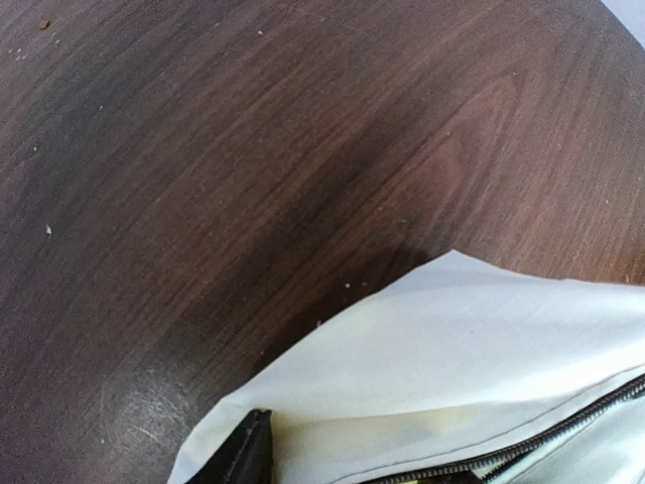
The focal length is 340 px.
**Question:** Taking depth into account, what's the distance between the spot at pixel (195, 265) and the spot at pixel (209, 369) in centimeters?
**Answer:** 4.8cm

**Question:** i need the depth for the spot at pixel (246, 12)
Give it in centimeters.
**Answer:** 16.5cm

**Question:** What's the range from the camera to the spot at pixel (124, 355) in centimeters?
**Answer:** 13.7cm

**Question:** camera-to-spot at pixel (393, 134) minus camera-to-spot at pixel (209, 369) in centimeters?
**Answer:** 2.4cm

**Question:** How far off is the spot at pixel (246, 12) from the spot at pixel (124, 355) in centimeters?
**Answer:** 20.0cm

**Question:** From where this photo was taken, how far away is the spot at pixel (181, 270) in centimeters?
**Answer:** 14.5cm

